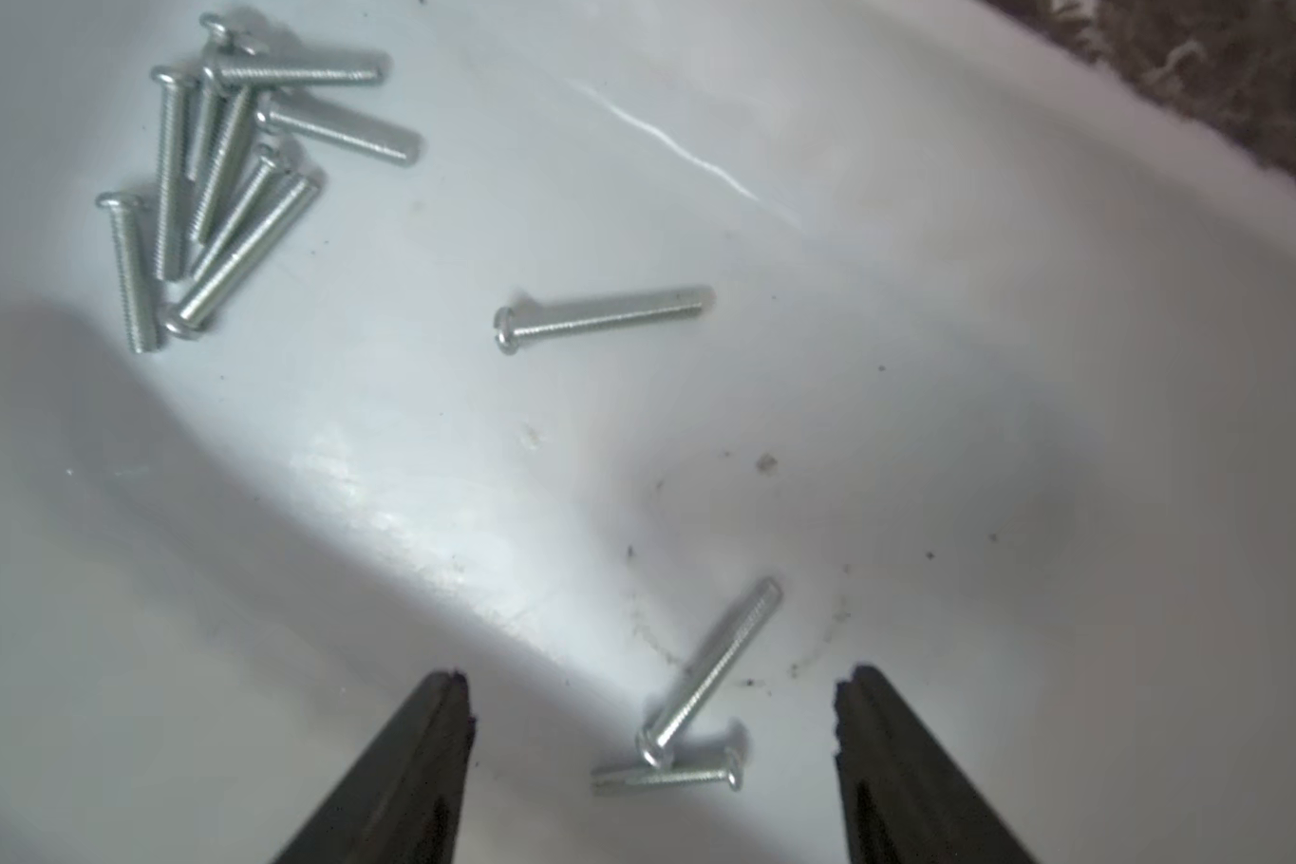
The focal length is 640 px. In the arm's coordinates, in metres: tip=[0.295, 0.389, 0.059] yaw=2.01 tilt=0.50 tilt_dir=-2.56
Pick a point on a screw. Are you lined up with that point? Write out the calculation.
Screw: at (735, 634)
Going straight down, the gripper lands at: (660, 605)
Error right in the image ≈ 0.016 m
Error up in the image ≈ -0.005 m
Image right, in the arm's axes = (cos(yaw), sin(yaw)) = (cos(2.01), sin(2.01)) = (-0.425, 0.905)
Image up, in the arm's axes = (-sin(yaw), cos(yaw)) = (-0.905, -0.425)
Move = error right × image right + error up × image up = 0.016 × (-0.425, 0.905) + (-0.005) × (-0.905, -0.425) = (-0.002, 0.017) m
New position = tip + move = (0.295, 0.389) + (-0.002, 0.017) = (0.293, 0.406) m
Distance to move = √((-0.002)² + 0.017²) = 0.017 m
Lined up (within 0.02 m)? 0.017 < 0.02, so yes
